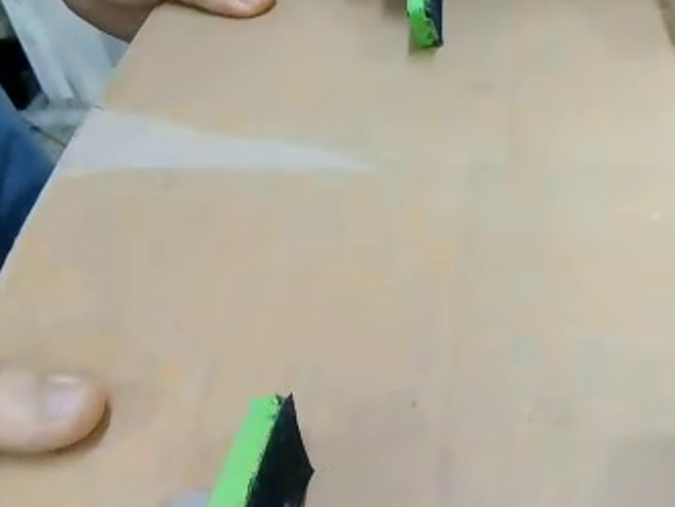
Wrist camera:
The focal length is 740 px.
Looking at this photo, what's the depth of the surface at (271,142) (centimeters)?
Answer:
about 22.8 centimetres
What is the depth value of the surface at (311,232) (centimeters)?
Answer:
about 20.1 centimetres
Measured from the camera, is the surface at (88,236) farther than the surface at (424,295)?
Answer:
yes
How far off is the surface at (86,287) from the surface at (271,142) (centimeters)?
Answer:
about 7.2 centimetres
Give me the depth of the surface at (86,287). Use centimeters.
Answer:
about 20.4 centimetres
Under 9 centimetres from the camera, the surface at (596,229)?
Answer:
no
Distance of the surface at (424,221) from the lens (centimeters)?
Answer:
about 19.6 centimetres
